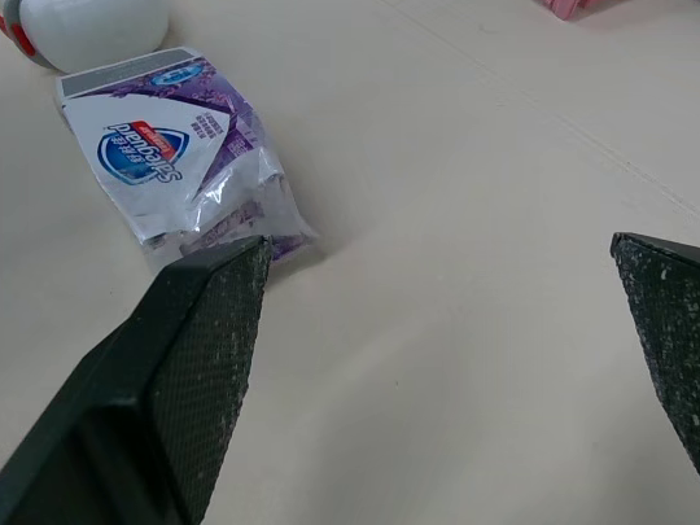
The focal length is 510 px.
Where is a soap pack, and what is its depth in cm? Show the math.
Position in the image: (180, 162)
Edge pixels: (110, 197), (259, 123)
Size in the image = sqrt((259 - 110)**2 + (197 - 123)**2) = 166 px
Actual size ~ 5.5 cm
Distance = focal length * actual size / size in the image = 510 * 5.5 / 166 = 16.9 cm
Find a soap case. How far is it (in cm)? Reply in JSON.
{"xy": [75, 0], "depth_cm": 23.0}
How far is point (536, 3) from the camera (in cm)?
30.6
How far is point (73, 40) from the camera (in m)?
0.24
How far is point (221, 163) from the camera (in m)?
0.17
